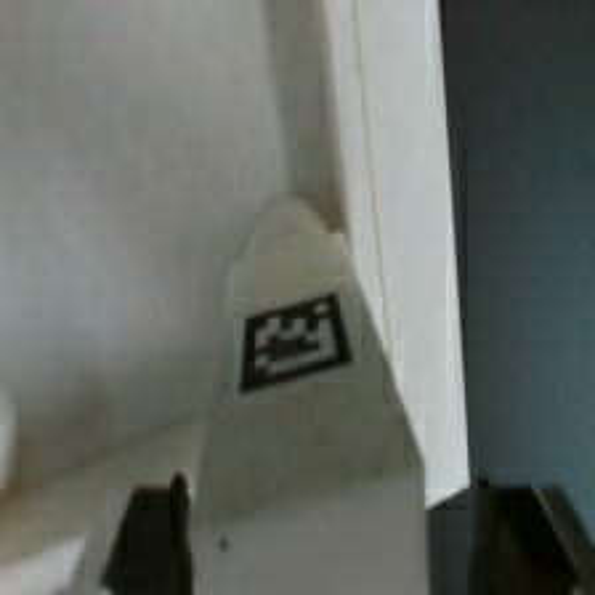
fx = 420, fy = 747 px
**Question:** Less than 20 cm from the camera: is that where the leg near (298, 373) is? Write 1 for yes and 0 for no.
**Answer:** 1

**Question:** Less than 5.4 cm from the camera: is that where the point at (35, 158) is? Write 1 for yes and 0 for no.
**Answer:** 0

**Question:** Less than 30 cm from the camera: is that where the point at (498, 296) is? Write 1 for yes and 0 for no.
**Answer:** 1

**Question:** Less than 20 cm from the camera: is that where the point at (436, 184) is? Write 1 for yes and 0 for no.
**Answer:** 1

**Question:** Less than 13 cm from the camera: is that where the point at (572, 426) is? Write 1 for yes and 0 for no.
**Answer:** 0

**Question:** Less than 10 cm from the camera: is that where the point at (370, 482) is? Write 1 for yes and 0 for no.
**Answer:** 1

